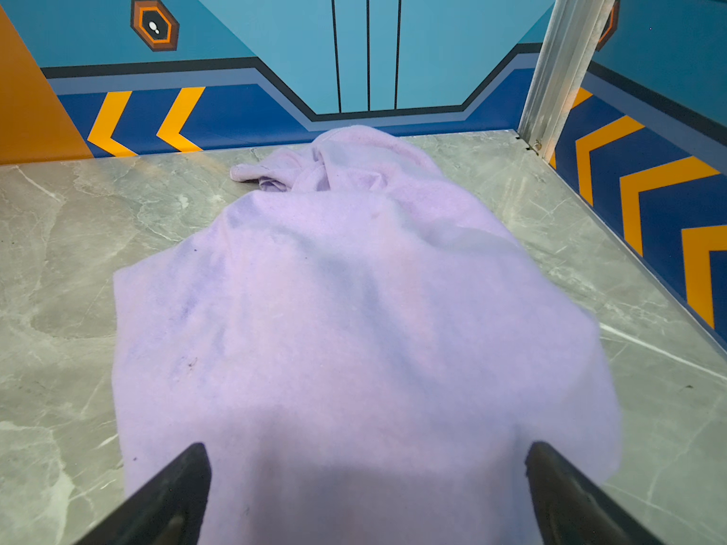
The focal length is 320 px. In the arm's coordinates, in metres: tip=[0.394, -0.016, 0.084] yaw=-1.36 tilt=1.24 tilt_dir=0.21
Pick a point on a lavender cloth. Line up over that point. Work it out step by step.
Lavender cloth: at (351, 337)
Spot straight below the gripper: (367, 512)
Offset right in the image ≈ -0.005 m
Offset up in the image ≈ 0.042 m
Image right, in the arm's axes = (cos(yaw), sin(yaw)) = (cos(-1.36), sin(-1.36)) = (0.209, -0.978)
Image up, in the arm's axes = (-sin(yaw), cos(yaw)) = (0.978, 0.209)
Move = offset right × image right + offset up × image up = -0.005 × (0.209, -0.978) + 0.042 × (0.978, 0.209) = (0.040, 0.014) m
Goal = tip + move = (0.394, -0.016) + (0.040, 0.014) = (0.434, -0.002) m
Distance to move = √(0.040² + 0.014²) = 0.042 m
Lined up already (within 0.02 m)? 0.042 ≥ 0.02, so no
